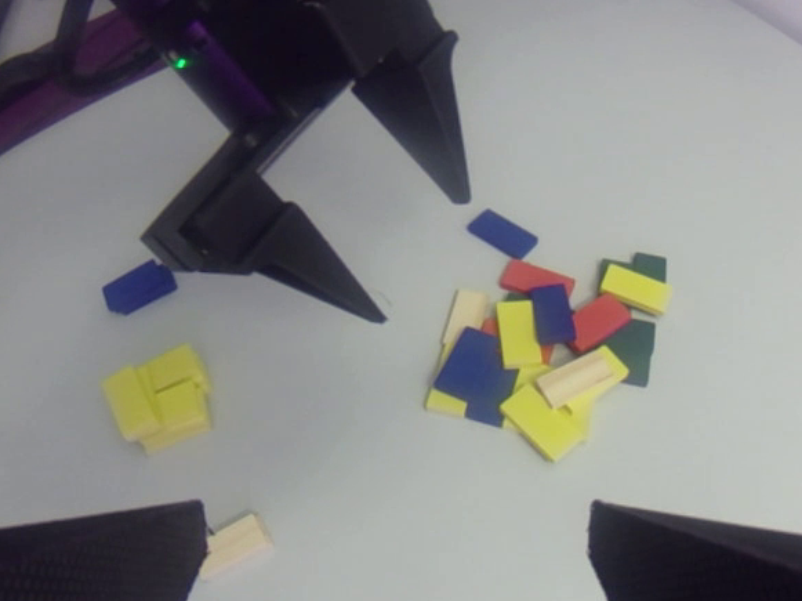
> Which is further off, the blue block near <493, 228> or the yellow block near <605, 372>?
The blue block
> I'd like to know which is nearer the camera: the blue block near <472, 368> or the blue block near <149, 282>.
The blue block near <472, 368>
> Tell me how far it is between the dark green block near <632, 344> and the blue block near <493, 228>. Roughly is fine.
12 cm
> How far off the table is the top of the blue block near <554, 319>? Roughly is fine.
2 cm
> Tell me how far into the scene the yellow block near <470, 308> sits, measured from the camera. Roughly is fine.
37 cm
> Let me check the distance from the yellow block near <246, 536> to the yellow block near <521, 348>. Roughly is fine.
18 cm
